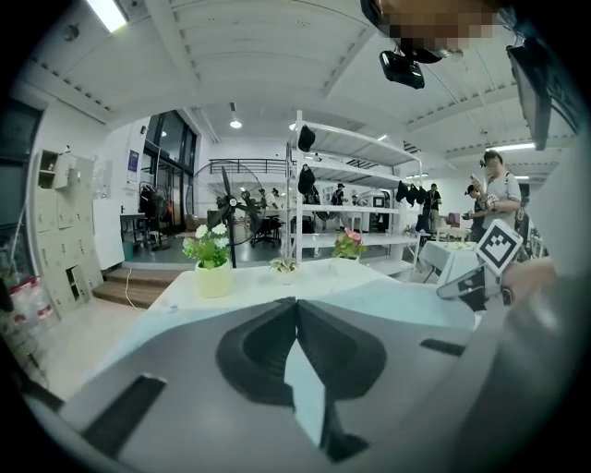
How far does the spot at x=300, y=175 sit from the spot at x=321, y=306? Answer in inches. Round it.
Around 49 inches
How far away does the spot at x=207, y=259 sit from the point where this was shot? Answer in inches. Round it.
Around 13 inches
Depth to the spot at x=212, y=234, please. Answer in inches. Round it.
Around 13 inches
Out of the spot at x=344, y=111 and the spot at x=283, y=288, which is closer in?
The spot at x=283, y=288
